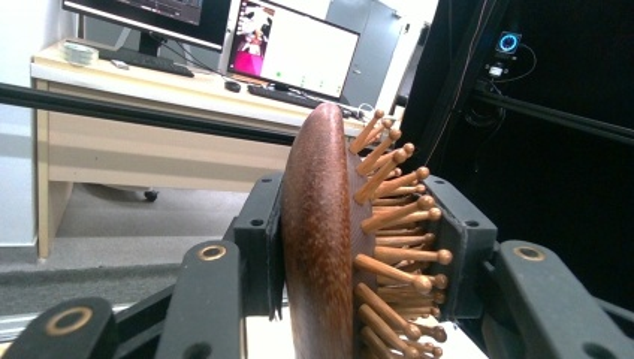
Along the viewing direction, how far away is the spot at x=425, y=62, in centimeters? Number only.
123.9
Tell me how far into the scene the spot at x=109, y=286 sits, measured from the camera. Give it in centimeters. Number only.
118.9
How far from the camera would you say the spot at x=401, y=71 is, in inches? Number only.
187.0
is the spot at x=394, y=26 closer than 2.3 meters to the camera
No
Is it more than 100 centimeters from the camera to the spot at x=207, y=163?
Yes
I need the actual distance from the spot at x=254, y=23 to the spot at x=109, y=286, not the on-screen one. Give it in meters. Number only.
1.253
